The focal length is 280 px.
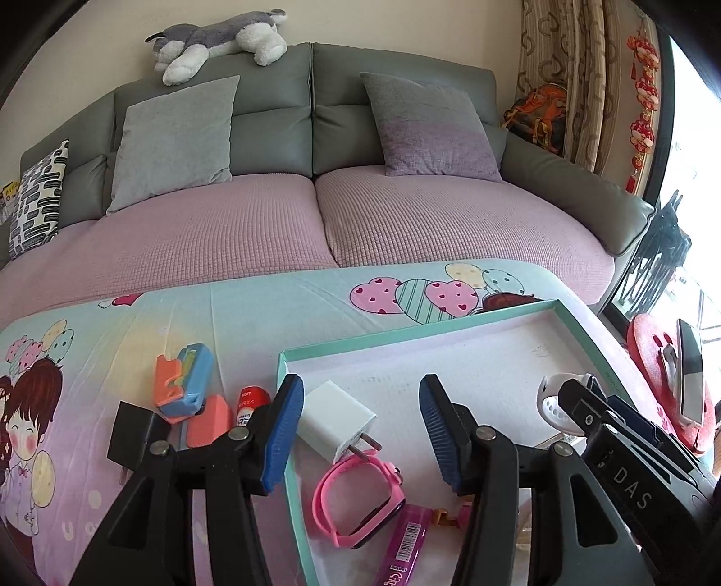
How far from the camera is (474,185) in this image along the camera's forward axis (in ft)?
2.121

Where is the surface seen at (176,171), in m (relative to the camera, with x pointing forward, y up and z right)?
(0.542, 0.366, -0.479)

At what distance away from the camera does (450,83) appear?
2.427 feet

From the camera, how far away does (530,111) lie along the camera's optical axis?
0.864 m

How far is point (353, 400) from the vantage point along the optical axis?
17.4 cm

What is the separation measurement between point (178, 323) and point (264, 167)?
0.649m

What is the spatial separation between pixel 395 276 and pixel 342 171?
1.890ft

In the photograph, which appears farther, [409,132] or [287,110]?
[287,110]

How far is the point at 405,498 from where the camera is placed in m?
0.148

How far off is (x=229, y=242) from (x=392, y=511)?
407mm

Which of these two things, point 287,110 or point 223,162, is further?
point 287,110

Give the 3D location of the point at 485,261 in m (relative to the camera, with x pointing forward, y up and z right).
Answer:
(0.367, 0.071, 0.182)

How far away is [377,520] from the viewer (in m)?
0.123

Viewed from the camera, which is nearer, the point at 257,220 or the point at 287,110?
the point at 257,220

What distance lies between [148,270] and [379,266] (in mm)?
351

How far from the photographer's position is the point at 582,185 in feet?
2.011

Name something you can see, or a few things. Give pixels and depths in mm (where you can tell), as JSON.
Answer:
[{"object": "orange-and-blue toy", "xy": [184, 381], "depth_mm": 170}, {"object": "red-capped stick", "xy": [248, 405]}, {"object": "white USB charger", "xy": [335, 421], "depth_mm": 161}, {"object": "cartoon-printed tablecloth", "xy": [135, 329], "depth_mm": 234}, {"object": "teal-rimmed tray", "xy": [575, 331], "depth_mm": 230}, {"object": "barcode", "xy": [403, 547]}]

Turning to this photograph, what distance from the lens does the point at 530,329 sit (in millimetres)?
256
